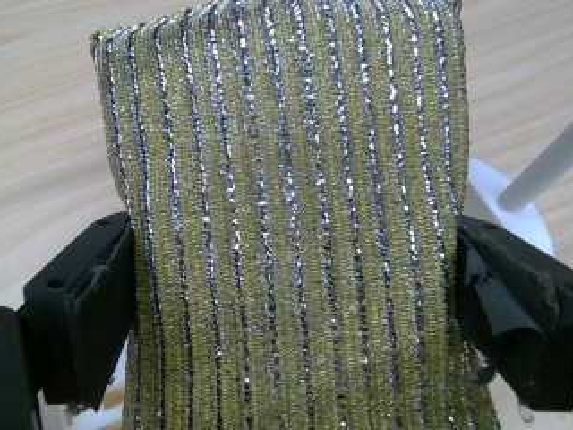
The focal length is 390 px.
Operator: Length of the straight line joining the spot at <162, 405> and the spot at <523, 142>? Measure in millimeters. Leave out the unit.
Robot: 168
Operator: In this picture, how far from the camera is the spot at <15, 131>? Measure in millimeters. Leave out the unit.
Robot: 166
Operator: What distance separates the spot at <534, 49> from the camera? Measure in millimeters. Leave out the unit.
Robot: 191
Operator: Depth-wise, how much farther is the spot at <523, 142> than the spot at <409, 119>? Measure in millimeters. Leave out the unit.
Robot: 87
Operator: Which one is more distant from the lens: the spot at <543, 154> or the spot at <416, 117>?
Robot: spot at <543, 154>
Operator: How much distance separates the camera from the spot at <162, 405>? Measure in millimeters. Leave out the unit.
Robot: 83
